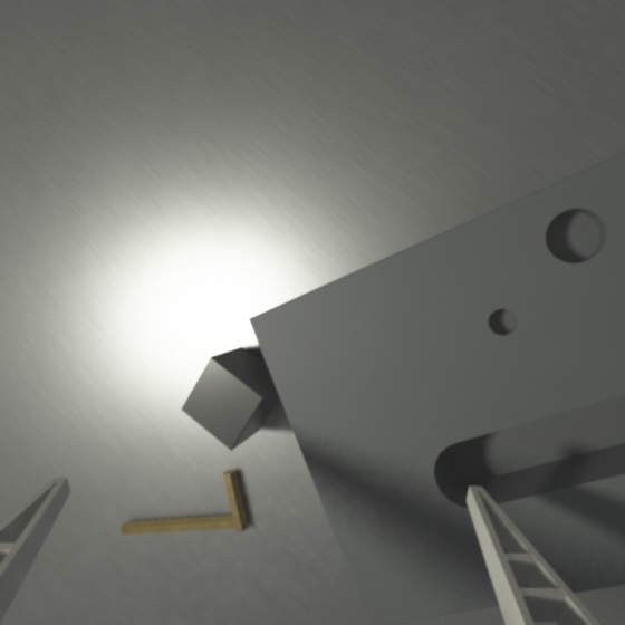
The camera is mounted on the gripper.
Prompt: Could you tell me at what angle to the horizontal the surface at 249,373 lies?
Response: Around 90 degrees.

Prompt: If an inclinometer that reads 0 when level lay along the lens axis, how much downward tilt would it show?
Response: Around 70 degrees.

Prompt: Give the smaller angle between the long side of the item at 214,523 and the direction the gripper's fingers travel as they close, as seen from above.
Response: Around 14 degrees.

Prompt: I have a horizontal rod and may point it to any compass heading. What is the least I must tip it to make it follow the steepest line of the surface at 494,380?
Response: Around 0 degrees.

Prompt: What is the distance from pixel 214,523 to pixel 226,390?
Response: Around 0.06 m.

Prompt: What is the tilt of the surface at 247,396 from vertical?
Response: Around 90 degrees.

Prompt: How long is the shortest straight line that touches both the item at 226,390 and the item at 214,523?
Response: Around 0.02 m.

